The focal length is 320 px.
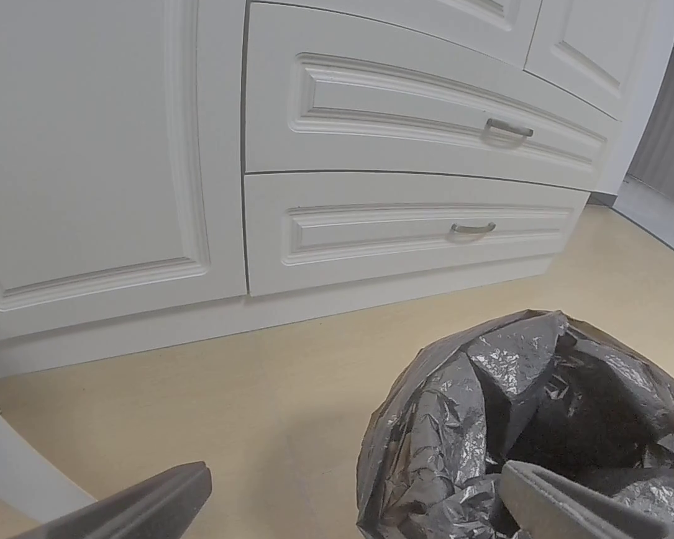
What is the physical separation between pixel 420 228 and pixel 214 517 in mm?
496

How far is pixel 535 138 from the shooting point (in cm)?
49.4

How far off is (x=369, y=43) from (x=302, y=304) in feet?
1.25

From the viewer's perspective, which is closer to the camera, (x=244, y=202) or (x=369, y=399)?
(x=244, y=202)

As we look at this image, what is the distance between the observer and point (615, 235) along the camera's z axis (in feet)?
4.23

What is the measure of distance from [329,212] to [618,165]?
86.66 inches

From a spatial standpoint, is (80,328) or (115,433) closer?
(115,433)

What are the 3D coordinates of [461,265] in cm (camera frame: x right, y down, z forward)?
(25.5, -1.2, 63.4)

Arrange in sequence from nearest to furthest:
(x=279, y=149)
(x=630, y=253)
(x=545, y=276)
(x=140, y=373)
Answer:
(x=279, y=149) < (x=140, y=373) < (x=545, y=276) < (x=630, y=253)

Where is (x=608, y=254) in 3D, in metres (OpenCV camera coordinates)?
(1.101, -0.095, 1.062)

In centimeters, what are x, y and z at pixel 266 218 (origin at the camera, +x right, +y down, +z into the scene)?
(-8.9, -6.6, 40.8)

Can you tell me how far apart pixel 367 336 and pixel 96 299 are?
41.3 centimetres

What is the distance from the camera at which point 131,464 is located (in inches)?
12.00

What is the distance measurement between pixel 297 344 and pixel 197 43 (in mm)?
420

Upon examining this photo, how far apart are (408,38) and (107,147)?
13.80 inches

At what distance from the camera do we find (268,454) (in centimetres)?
34.6

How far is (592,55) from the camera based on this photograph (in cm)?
43.2

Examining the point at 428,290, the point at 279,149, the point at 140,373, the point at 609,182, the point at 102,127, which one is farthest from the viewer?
the point at 609,182

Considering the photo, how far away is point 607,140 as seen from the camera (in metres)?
0.57

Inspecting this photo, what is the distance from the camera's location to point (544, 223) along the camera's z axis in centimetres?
65.1

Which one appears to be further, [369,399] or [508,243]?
[508,243]

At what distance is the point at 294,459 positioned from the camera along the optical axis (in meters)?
0.34

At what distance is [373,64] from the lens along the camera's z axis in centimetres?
34.3
